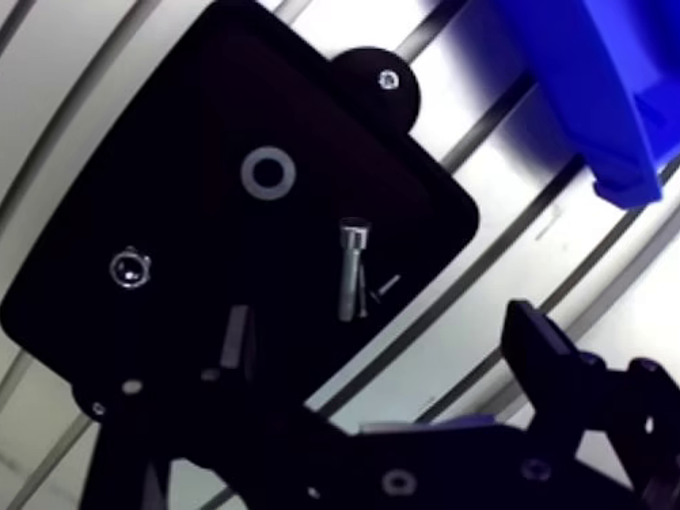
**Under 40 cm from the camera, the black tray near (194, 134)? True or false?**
true

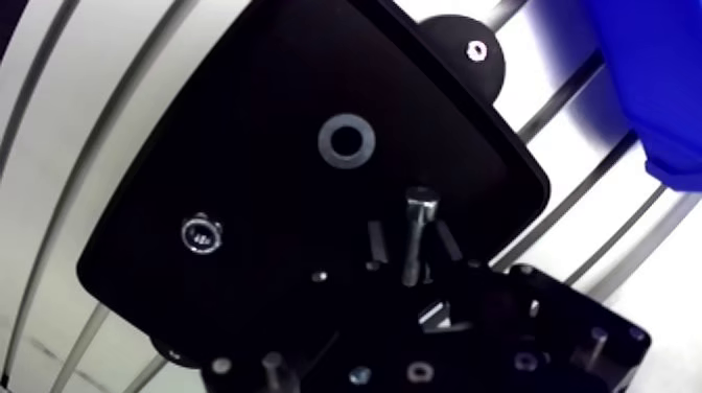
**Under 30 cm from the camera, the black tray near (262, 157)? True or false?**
true

